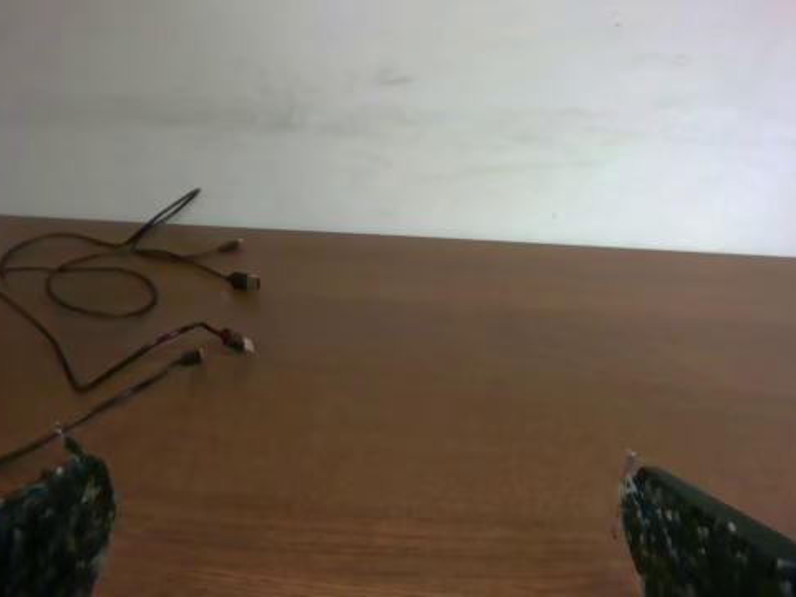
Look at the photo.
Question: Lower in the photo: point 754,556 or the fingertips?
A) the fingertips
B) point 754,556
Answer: B

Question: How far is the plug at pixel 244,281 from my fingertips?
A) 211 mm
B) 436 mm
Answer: B

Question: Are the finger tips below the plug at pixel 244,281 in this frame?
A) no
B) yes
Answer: B

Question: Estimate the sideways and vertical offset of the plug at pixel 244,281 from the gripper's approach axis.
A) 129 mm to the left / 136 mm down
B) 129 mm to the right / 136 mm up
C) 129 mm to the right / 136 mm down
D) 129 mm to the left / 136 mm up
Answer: A

